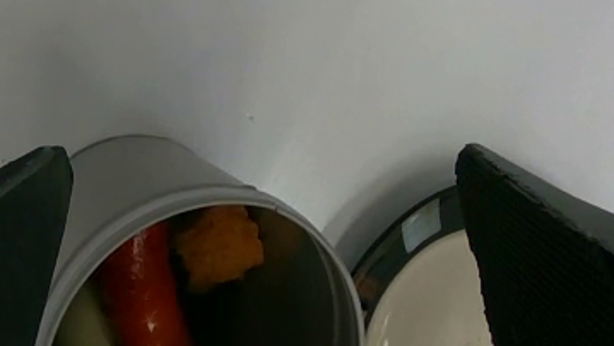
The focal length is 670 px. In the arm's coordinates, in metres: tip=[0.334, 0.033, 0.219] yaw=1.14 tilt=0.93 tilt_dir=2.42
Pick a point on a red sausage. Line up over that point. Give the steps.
Red sausage: pixel (146, 307)
Spot straight below the gripper: (119, 115)
Error right in the image ≈ -0.004 m
Error up in the image ≈ -0.067 m
Image right, in the arm's axes = (cos(yaw), sin(yaw)) = (cos(1.14), sin(1.14)) = (0.418, 0.909)
Image up, in the arm's axes = (-sin(yaw), cos(yaw)) = (-0.909, 0.418)
Move = error right × image right + error up × image up = -0.004 × (0.418, 0.909) + (-0.067) × (-0.909, 0.418) = (0.059, -0.032) m
New position = tip + move = (0.334, 0.033) + (0.059, -0.032) = (0.393, 0.001) m
Distance to move = √(0.059² + (-0.032)²) = 0.067 m
Already lined up (within 0.02 m)? 0.067 ≥ 0.02, so no
